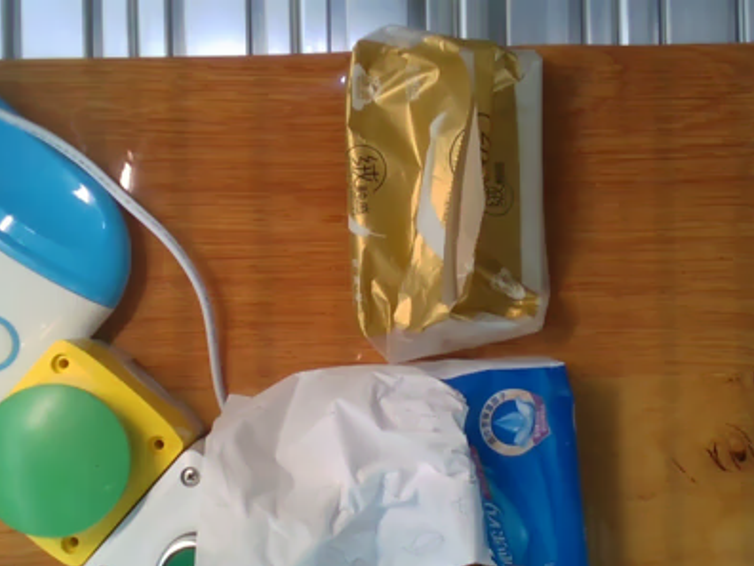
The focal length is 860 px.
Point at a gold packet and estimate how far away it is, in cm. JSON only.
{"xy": [444, 94], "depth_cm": 38.2}
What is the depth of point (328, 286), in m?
0.427
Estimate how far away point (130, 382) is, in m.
0.372
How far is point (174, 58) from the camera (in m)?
0.425
